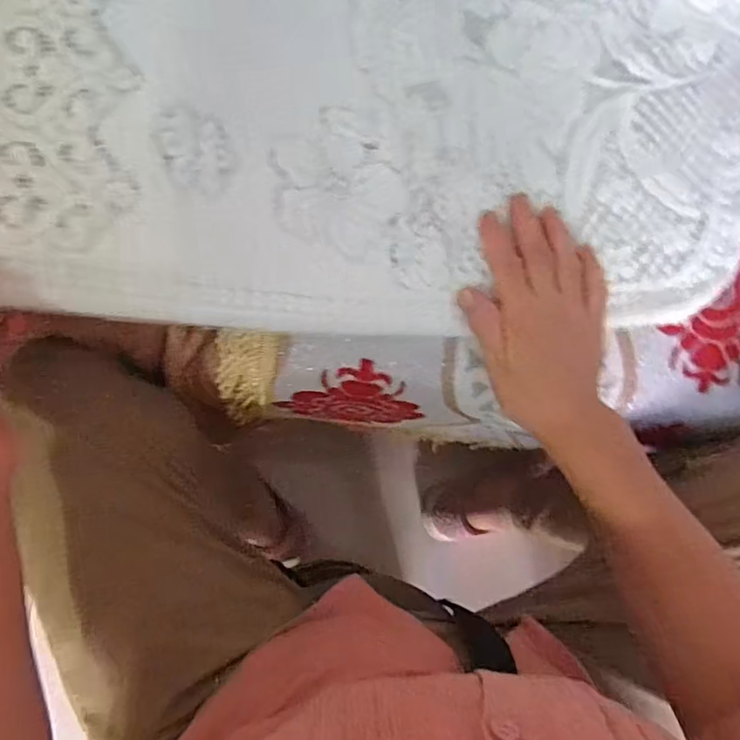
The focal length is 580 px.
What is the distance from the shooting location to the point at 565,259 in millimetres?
470

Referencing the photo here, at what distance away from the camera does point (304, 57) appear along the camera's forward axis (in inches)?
17.89

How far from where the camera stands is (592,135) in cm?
51.0

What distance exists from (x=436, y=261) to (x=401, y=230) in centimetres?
3.5

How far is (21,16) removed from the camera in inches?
14.50

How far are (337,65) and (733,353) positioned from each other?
405 millimetres

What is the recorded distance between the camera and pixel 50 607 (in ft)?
1.237

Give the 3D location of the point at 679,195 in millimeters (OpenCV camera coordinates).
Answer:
(254, -143, 522)

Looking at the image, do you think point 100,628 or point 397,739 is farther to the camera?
point 100,628

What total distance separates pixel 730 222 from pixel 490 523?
45.2cm

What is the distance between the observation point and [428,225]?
459 mm

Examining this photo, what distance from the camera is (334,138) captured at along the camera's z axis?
0.452 metres

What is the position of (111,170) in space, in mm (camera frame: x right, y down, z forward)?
(-165, -124, 360)

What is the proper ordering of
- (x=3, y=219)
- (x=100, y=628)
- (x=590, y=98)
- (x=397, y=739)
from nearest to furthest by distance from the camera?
1. (x=397, y=739)
2. (x=3, y=219)
3. (x=100, y=628)
4. (x=590, y=98)

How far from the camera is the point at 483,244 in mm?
466

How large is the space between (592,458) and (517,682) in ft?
0.612

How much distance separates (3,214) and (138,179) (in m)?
0.082

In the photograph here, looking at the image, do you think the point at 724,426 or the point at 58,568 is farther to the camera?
the point at 724,426

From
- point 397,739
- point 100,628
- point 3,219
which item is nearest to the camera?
point 397,739

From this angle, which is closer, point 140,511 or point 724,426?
point 140,511

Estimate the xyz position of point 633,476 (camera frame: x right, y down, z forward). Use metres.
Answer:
(0.177, 0.075, 0.406)

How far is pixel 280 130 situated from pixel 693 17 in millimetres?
396

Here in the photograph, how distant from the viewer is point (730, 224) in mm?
528
